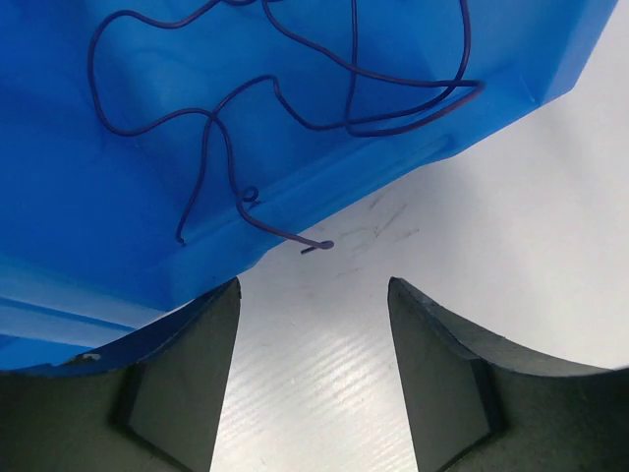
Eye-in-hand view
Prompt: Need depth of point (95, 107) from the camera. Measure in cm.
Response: 15.3

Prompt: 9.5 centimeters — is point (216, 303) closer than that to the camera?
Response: No

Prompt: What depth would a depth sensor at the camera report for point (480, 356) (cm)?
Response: 7.6

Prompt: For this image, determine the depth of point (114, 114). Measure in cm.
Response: 16.1

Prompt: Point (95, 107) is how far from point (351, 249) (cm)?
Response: 11.9

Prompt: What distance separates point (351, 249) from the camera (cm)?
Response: 17.2

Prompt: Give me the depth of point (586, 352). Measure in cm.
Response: 17.9

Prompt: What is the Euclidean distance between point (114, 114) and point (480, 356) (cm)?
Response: 16.2

